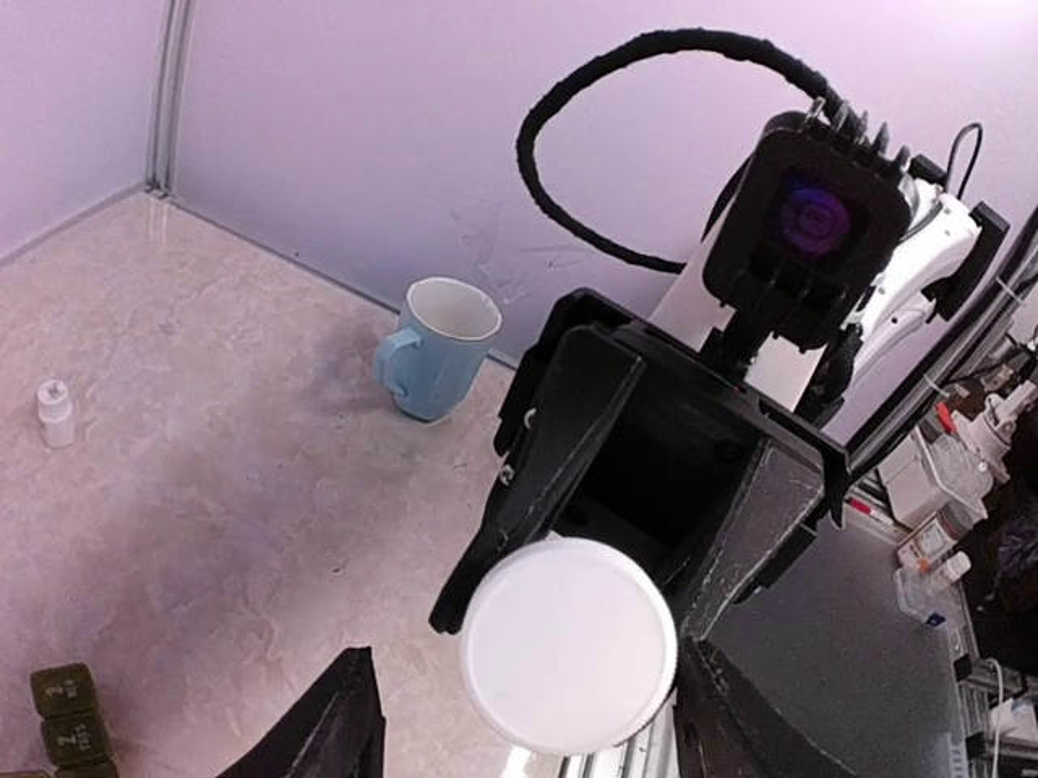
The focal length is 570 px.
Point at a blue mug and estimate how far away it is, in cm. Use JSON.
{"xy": [427, 363], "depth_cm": 46.2}
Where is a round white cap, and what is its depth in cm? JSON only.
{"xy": [568, 632], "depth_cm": 6.6}
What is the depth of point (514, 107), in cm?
53.7
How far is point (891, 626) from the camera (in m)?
0.537
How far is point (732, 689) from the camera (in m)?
0.073
